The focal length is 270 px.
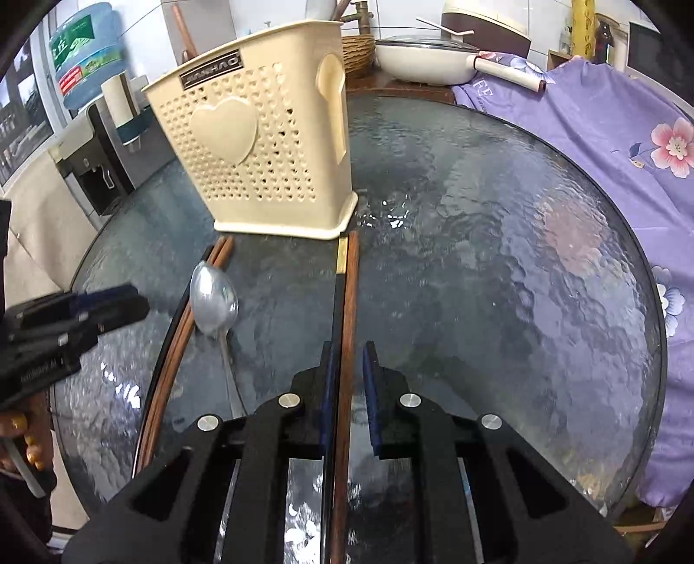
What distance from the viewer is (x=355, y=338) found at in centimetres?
15.6

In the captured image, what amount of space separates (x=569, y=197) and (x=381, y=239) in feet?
0.791

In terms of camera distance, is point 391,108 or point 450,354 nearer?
point 450,354

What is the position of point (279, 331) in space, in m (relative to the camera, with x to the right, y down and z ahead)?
(-0.042, 0.033, 0.163)

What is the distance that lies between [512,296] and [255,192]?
0.200 m

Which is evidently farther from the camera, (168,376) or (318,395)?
(168,376)

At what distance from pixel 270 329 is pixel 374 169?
7.87 inches

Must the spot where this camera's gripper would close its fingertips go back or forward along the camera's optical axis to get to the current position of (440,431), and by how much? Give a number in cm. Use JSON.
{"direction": "back", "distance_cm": 6.6}

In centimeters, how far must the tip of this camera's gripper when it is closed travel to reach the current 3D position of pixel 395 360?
3.1

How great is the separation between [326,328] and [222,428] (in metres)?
0.102

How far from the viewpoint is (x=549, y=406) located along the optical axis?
109mm

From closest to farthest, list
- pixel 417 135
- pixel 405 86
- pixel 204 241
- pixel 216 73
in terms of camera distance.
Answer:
pixel 216 73
pixel 204 241
pixel 417 135
pixel 405 86

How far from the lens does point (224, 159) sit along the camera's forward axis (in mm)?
164

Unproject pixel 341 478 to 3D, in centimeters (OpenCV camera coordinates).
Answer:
(-0.3, 9.9, 10.6)

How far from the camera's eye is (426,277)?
0.176 meters

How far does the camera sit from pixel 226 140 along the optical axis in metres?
0.149

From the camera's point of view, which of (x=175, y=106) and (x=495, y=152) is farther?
(x=495, y=152)

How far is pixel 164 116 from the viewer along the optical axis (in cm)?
13.6

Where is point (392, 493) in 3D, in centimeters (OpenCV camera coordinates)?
(2.3, 10.5, 9.9)

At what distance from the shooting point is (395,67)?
0.508 m

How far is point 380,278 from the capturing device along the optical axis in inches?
7.10

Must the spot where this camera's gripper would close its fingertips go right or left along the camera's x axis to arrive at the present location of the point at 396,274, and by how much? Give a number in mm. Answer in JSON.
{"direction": "right", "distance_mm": 33}

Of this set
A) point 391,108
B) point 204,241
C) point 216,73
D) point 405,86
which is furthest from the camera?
point 405,86

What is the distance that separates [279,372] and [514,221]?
0.224m

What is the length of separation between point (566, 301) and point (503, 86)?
58.6cm

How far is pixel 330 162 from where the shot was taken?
0.161 m

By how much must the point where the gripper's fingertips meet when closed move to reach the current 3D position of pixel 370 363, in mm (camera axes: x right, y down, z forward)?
(8, -4, -29)
